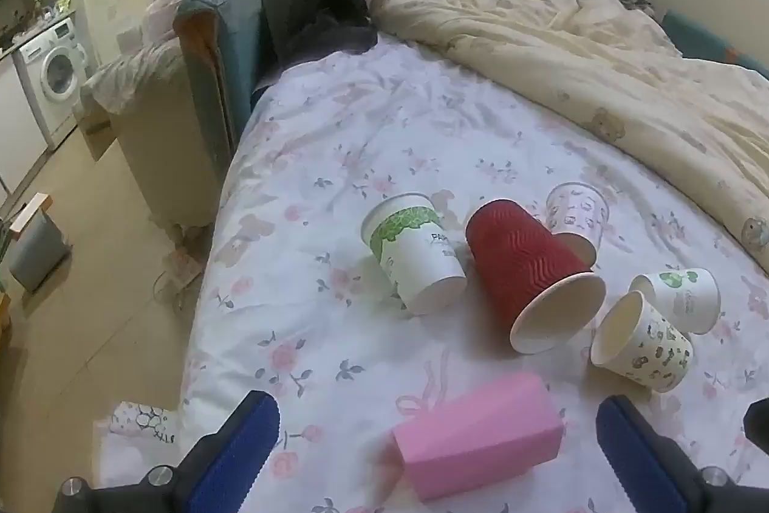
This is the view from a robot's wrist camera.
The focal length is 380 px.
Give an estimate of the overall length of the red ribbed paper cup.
134 mm.
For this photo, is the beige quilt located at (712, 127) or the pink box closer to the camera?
The pink box.
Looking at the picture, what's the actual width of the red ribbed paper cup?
72 mm.
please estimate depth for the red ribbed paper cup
245 mm.
